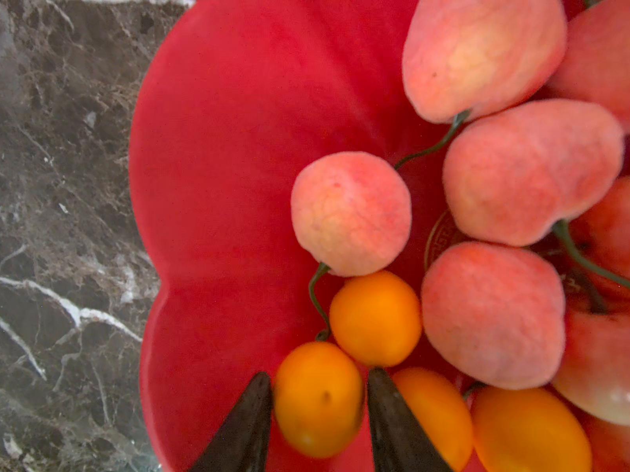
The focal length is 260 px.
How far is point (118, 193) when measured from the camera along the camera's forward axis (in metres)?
0.145

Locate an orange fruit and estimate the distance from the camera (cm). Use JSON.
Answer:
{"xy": [318, 400], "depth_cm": 8.1}

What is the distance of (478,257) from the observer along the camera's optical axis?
7.5 cm

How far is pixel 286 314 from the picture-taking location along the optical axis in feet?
0.353

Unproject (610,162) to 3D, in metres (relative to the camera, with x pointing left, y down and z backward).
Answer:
(-0.074, -0.017, -0.065)

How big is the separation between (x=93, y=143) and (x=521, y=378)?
8.30 inches

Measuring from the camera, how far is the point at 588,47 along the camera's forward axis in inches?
2.79

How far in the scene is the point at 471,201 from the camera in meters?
0.074

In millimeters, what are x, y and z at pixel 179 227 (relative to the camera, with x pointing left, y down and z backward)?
(41, -2, -81)

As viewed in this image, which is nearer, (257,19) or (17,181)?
(257,19)

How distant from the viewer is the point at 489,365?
74 millimetres

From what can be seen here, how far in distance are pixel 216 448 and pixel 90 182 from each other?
0.152m

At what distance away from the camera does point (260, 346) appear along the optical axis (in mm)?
102

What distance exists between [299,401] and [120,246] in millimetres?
128

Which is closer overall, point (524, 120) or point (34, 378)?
point (524, 120)

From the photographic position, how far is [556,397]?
84mm

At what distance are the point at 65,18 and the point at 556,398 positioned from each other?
10.78 inches

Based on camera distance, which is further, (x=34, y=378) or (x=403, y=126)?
(x=34, y=378)
